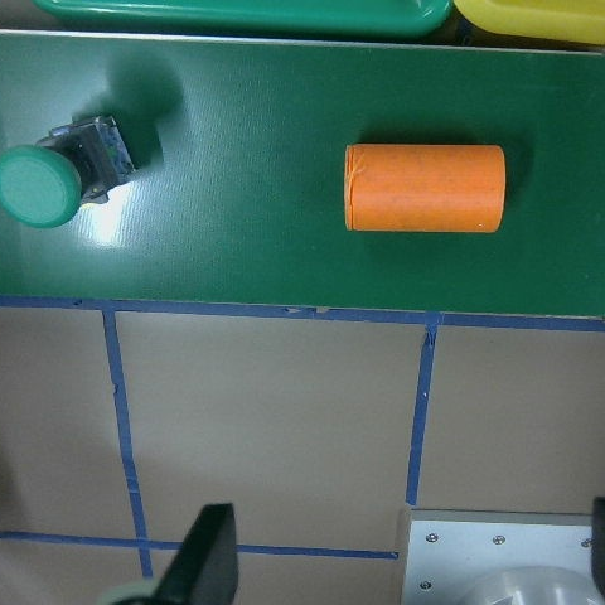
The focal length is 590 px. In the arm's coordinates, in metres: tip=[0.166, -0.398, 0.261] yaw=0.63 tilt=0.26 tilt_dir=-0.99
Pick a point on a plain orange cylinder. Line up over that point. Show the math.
Plain orange cylinder: pixel (402, 188)
Going straight down, the gripper lands at: (390, 274)
Gap right in the picture: about 0.006 m
Gap up in the picture: about 0.060 m
Picture right, in the arm's axes = (cos(yaw), sin(yaw)) = (cos(0.63), sin(0.63)) = (0.808, 0.589)
Picture up, in the arm's axes = (-sin(yaw), cos(yaw)) = (-0.589, 0.808)
Move = gap right * picture right + gap up * picture up = 0.006 * (0.808, 0.589) + 0.060 * (-0.589, 0.808) = (-0.030, 0.052) m
Goal = tip + move = (0.166, -0.398) + (-0.030, 0.052) = (0.136, -0.346) m
Length of the move = sqrt((-0.030)^2 + 0.052^2) = 0.060 m
Lined up to begin with (within 0.02 m)? 0.060 >= 0.02, so no
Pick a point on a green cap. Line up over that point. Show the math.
Green cap: pixel (38, 183)
Going straight down, the gripper lands at: (390, 274)
Gap right in the picture: about -0.160 m
Gap up in the picture: about 0.069 m
Picture right, in the arm's axes = (cos(yaw), sin(yaw)) = (cos(0.63), sin(0.63)) = (0.808, 0.589)
Picture up, in the arm's axes = (-sin(yaw), cos(yaw)) = (-0.589, 0.808)
Move = gap right * picture right + gap up * picture up = -0.160 * (0.808, 0.589) + 0.069 * (-0.589, 0.808) = (-0.170, -0.038) m
Goal = tip + move = (0.166, -0.398) + (-0.170, -0.038) = (-0.004, -0.436) m
Length of the move = sqrt((-0.170)^2 + (-0.038)^2) = 0.174 m
Lined up to begin with (within 0.02 m)? 0.174 >= 0.02, so no
